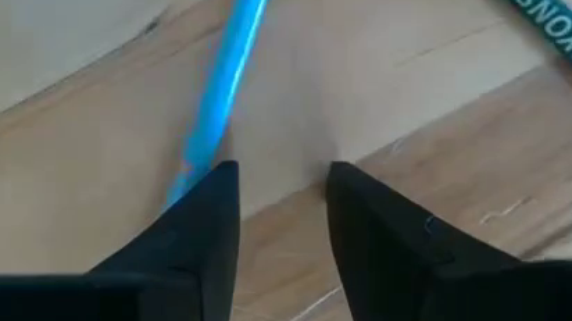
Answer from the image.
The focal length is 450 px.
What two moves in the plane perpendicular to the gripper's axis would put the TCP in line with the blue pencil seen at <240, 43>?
left 11 millimetres; up 29 millimetres
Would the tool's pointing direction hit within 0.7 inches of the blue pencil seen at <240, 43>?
nope
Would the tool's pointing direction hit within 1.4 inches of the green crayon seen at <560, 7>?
nope
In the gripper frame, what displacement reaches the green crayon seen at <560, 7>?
right 68 millimetres; up 38 millimetres; forward 15 millimetres
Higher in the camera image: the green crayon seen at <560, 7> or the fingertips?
the green crayon seen at <560, 7>
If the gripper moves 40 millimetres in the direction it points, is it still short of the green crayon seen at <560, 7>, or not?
nope
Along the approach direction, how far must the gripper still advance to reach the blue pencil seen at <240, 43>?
14 millimetres
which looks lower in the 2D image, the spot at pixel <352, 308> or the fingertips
the spot at pixel <352, 308>
